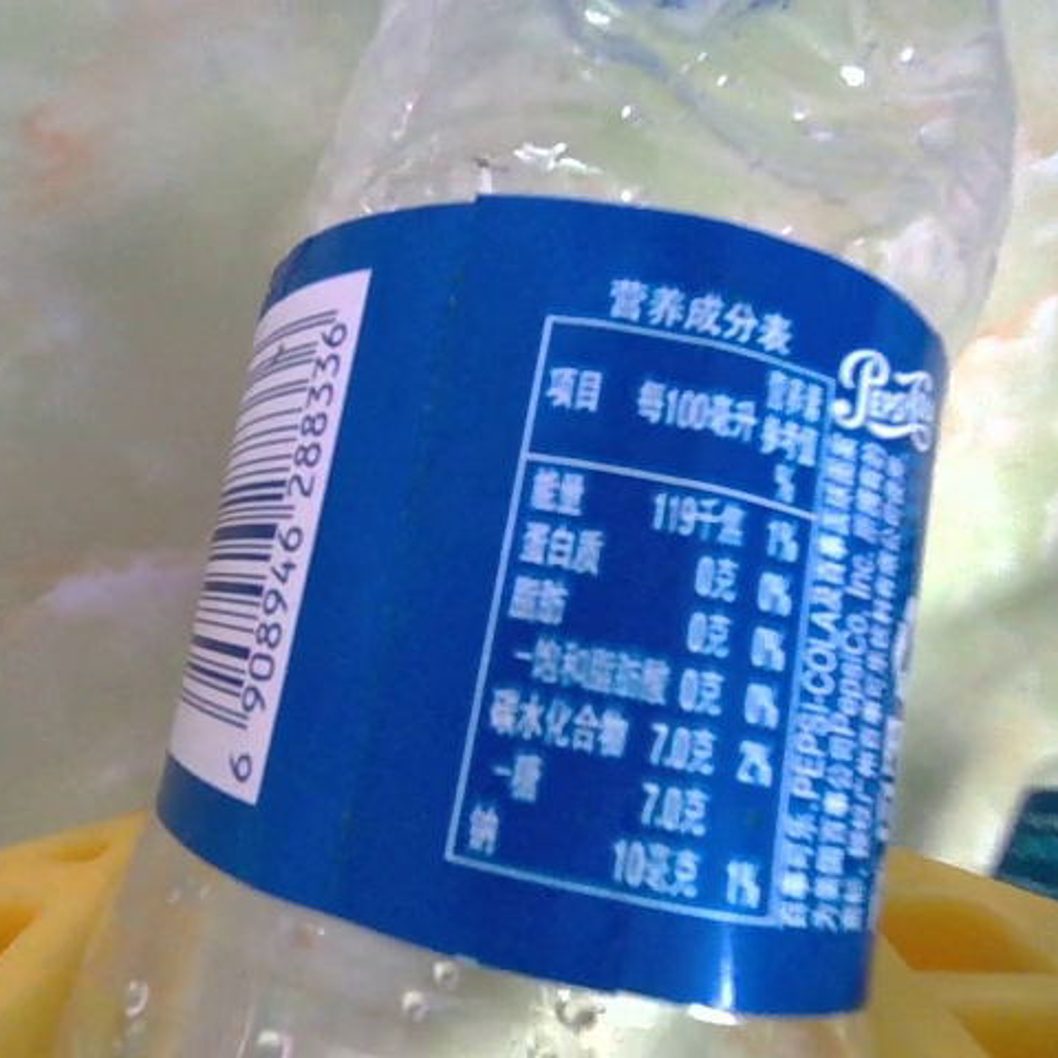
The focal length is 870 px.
Determine whether the blue label @ column 569, row 737 is wider than 8 centimetres. no
Give me the range from the camera to the blue label @ column 569, row 737. approx. 5.6 centimetres
